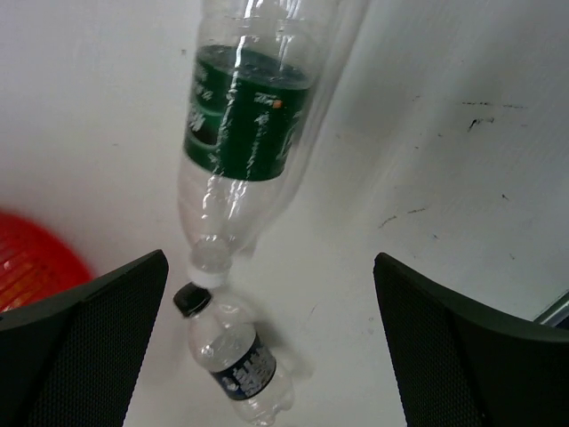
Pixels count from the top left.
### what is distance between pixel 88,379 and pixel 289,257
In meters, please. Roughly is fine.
0.21

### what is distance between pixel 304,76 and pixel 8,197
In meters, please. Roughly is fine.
0.31

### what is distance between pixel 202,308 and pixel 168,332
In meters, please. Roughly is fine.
0.11

